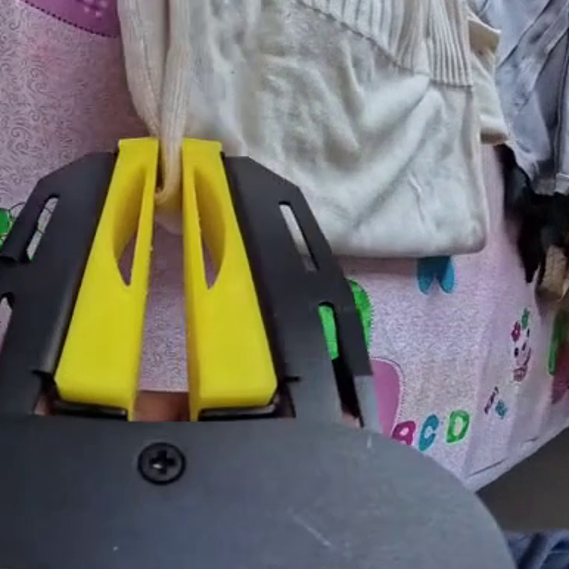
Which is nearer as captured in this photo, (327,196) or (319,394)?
(319,394)

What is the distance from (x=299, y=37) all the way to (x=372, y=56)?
77 millimetres

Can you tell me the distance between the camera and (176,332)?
272mm

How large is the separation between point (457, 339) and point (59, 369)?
1.715ft

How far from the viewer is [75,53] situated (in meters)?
0.21

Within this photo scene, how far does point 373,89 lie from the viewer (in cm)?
32.1

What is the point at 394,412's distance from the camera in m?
0.44

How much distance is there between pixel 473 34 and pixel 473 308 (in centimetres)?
33.8

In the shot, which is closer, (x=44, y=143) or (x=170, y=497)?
(x=170, y=497)

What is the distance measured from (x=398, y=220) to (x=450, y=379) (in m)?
0.25

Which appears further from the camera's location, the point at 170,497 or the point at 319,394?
the point at 319,394

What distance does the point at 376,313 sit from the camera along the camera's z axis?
0.40 m

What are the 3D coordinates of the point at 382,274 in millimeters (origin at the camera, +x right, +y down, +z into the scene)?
(93, -6, 404)

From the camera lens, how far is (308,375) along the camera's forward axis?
77mm

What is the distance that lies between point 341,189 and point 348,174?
14 millimetres

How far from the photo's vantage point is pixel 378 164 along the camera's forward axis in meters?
0.34

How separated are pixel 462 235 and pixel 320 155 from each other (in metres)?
0.22

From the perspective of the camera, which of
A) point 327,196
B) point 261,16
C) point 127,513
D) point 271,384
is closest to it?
point 127,513

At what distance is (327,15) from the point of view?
0.27 metres

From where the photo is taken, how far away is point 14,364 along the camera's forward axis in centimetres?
6.1

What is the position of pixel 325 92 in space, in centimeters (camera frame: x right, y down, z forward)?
(3.5, -13.6, 28.7)

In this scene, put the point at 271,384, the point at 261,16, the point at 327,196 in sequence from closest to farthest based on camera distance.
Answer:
the point at 271,384 → the point at 261,16 → the point at 327,196

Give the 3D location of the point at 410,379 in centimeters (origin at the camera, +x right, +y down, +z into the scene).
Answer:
(13.7, 10.5, 45.5)
